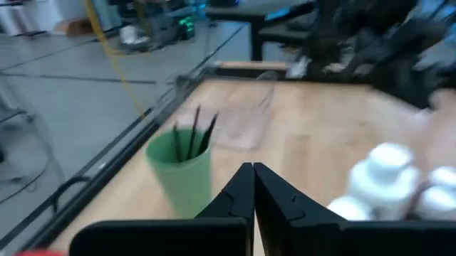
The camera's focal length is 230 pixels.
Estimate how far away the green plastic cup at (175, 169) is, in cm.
30.1
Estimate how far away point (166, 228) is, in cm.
3.5
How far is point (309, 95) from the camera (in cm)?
64.5
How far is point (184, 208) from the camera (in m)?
0.329
